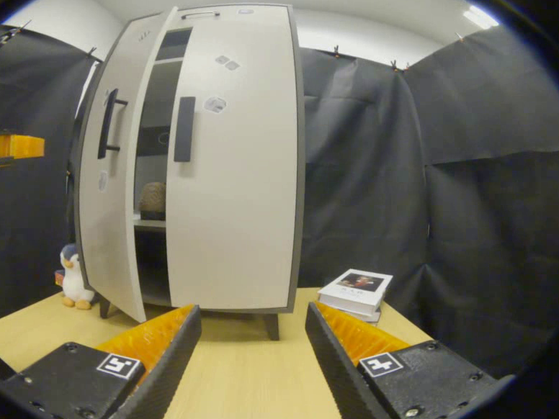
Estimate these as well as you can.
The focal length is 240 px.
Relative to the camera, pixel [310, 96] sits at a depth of 38.5 inches.
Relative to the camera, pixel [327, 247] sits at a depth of 40.8 inches.
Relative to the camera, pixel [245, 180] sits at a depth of 16.9 inches.
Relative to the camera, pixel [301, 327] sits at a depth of 20.7 inches.
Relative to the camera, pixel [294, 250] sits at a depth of 18.3 inches.
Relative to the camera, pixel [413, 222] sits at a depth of 40.9 inches.
